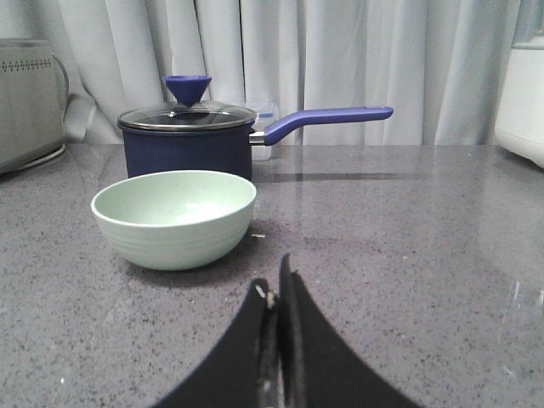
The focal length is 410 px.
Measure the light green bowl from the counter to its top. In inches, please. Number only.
2.2

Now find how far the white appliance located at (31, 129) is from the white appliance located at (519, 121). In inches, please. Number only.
28.2

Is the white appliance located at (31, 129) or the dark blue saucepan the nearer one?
dark blue saucepan

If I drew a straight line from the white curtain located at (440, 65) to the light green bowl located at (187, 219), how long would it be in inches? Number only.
22.1

